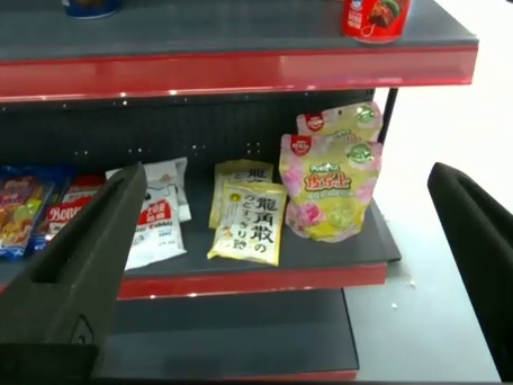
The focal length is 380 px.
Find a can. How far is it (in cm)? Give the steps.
Position in the image: (377, 3)
Edges: (343, 14), (406, 14)
Span in pixels = 406 - 343 = 63 px
Physical span ≈ 6.1 cm
Distance = focal length × physical span / span in pixels = 380 × 6.1 / 63 = 36.8 cm
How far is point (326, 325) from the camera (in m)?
1.054
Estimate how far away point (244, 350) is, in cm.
101.4
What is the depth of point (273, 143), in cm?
87.3
